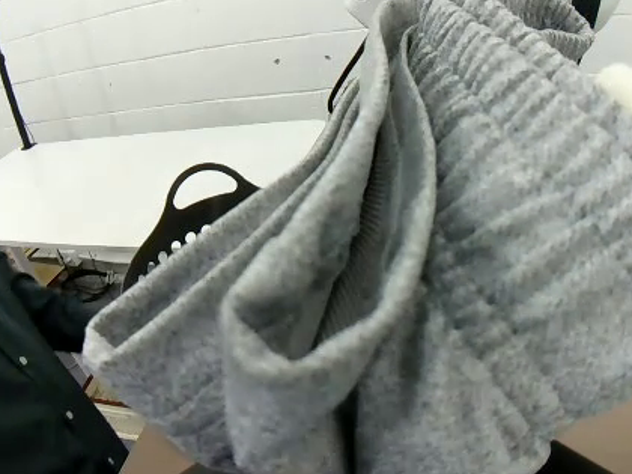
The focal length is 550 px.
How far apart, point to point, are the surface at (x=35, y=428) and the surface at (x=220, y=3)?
around 1434 mm

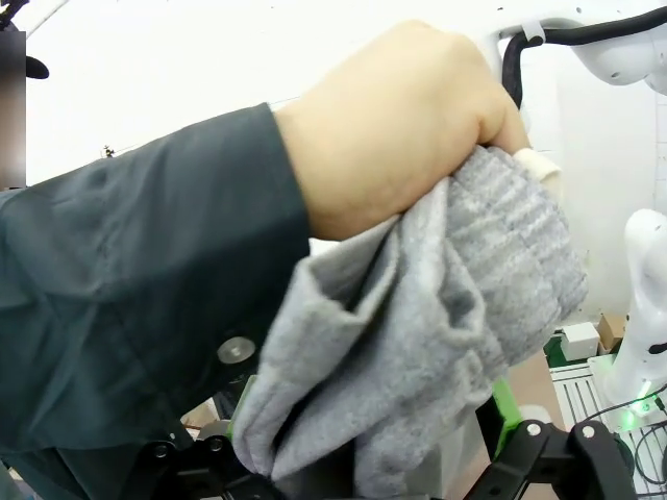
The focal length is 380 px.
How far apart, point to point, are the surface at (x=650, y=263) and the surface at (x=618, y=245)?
around 1278 mm

